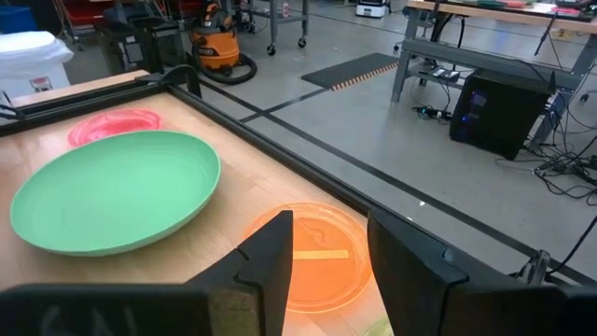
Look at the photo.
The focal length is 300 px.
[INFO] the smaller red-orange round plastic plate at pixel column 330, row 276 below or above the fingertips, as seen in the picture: below
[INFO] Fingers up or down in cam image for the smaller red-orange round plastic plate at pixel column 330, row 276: down
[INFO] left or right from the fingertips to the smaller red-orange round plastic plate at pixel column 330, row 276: right
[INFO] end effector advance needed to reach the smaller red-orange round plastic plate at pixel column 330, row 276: 18 centimeters
